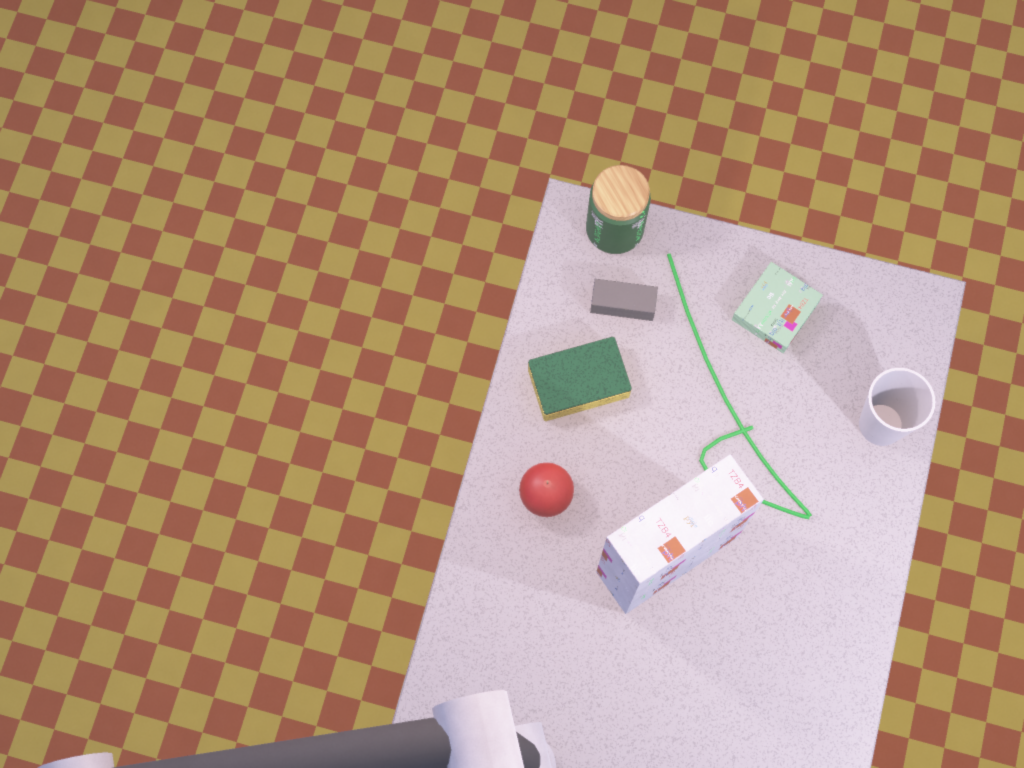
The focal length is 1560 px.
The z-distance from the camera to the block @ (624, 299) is 1.95 m.
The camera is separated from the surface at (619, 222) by 1.91 m.
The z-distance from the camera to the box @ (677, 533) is 1.69 m.
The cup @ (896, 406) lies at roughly 1.93 m from the camera.
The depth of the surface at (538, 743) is 1.67 m.
